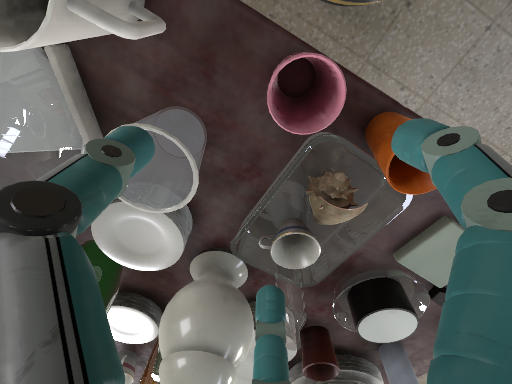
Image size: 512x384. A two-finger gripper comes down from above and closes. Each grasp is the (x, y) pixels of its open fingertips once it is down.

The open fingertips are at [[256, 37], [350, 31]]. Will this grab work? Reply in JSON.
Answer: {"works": false, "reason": "slips"}

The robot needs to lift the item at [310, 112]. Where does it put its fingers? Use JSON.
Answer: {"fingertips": [[269, 123], [348, 96]]}

